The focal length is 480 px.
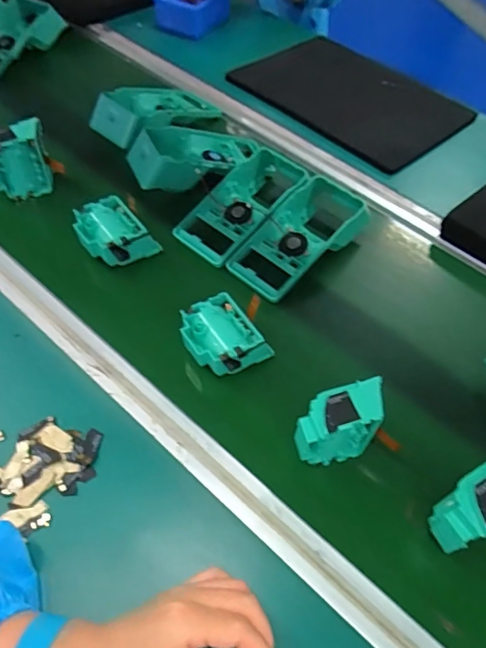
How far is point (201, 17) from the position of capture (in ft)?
3.154

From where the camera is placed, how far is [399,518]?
1.332 feet

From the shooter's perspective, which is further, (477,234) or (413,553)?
(477,234)

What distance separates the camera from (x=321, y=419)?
386mm

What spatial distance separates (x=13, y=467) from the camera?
0.419 meters

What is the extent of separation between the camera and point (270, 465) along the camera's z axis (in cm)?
44.1

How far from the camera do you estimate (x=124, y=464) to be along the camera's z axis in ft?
1.416

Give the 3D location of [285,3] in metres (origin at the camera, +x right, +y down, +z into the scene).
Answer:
(0.095, -0.673, 1.141)

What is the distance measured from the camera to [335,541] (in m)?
0.398

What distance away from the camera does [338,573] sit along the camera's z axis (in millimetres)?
367

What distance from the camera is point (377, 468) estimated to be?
0.435 m

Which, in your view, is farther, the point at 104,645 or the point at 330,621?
the point at 330,621

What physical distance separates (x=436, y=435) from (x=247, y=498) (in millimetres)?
206

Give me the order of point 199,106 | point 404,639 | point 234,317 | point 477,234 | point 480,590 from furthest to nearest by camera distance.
point 199,106
point 477,234
point 234,317
point 480,590
point 404,639

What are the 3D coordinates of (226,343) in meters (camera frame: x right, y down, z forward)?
(-0.015, 0.022, 0.479)

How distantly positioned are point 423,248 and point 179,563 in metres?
0.494

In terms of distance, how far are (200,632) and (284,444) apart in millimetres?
199

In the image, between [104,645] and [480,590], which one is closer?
[104,645]

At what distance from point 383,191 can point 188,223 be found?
0.927 ft

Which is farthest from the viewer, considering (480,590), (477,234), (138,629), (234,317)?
(477,234)

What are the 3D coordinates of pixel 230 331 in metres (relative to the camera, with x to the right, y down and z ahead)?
(-0.011, 0.011, 0.493)

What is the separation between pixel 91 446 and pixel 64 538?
82 millimetres

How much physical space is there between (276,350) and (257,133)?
16.00 inches
